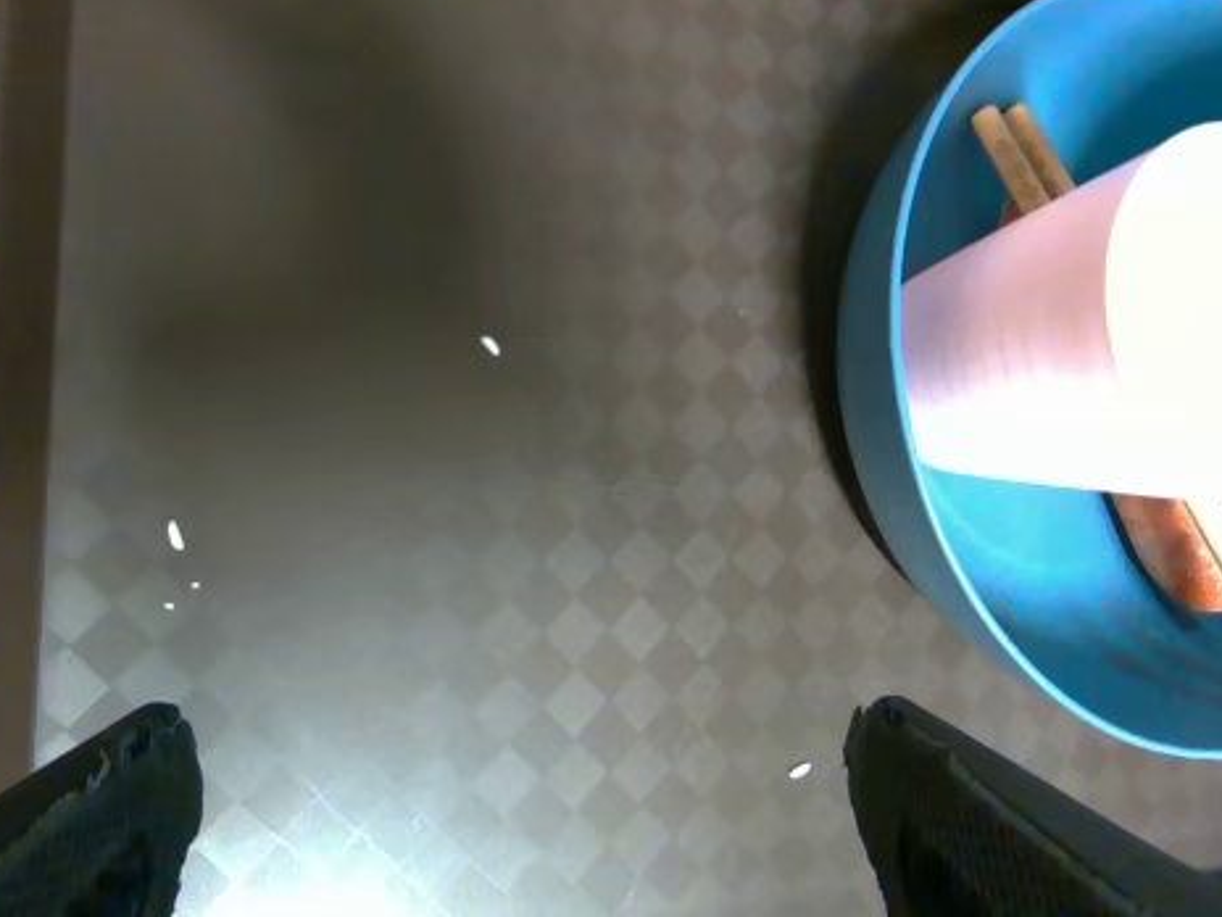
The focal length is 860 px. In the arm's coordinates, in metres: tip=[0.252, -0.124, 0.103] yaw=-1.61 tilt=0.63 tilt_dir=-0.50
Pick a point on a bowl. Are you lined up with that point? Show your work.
Bowl: at (1139, 56)
Where the gripper would land if it went straight down: (366, 629)
Gap right in the picture ≈ 0.208 m
Gap up in the picture ≈ 0.159 m
Picture right, in the arm's axes = (cos(yaw), sin(yaw)) = (cos(-1.61), sin(-1.61)) = (-0.039, -0.999)
Picture up, in the arm's axes = (-sin(yaw), cos(yaw)) = (0.999, -0.039)
Move = gap right × picture right + gap up × picture up = 0.208 × (-0.039, -0.999) + 0.159 × (0.999, -0.039) = (0.151, -0.214) m
Target = tip + move = (0.252, -0.124) + (0.151, -0.214) = (0.403, -0.338) m
Length of the move = √(0.151² + (-0.214)²) = 0.262 m
Lined up (within 0.02 m)? 0.262 ≥ 0.02, so no
